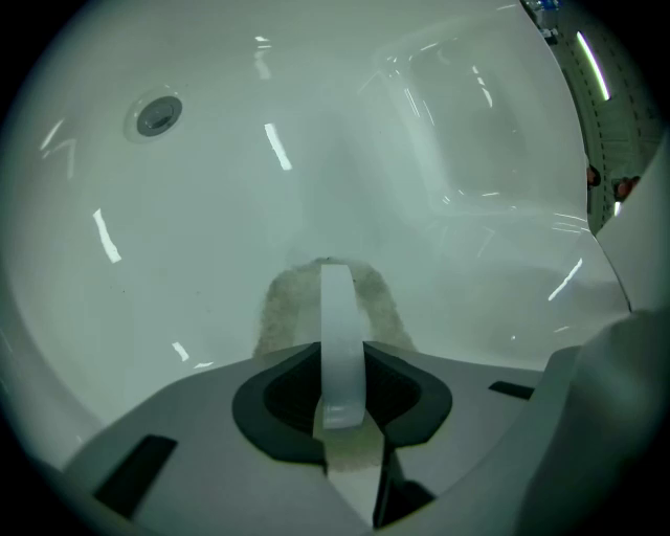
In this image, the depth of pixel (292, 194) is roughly 0.20 m.
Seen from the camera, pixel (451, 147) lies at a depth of 0.29 m.
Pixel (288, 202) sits 0.20 m from the camera.
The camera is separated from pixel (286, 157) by 0.19 m.
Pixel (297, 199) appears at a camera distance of 0.21 m.
